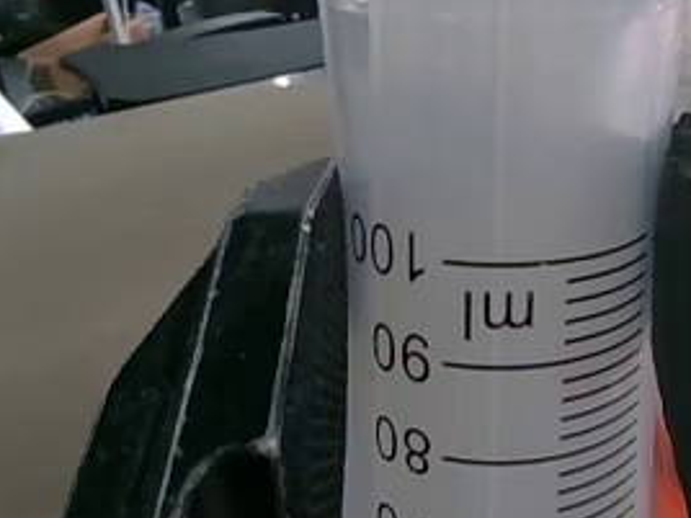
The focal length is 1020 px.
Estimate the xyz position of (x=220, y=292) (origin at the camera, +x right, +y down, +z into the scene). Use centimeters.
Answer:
(-0.9, 0.2, 7.4)

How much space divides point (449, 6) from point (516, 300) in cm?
2.7

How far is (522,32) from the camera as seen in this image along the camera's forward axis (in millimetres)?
80

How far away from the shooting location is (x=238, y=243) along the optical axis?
0.079 meters

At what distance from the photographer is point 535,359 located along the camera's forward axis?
0.093 m

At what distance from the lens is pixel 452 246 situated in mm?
89

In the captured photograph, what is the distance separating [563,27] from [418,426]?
0.130 feet

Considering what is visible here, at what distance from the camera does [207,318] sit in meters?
0.071

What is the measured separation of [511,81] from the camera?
0.082 meters

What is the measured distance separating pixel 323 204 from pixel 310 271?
11mm

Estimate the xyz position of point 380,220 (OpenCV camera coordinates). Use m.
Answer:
(0.003, -0.004, 0.092)

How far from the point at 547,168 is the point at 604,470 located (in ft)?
0.107

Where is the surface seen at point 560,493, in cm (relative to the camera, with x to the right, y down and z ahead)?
(2.1, 2.2, 9.9)

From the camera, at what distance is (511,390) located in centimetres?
9.4

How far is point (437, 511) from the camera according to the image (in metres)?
0.100

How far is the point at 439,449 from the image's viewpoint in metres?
0.098
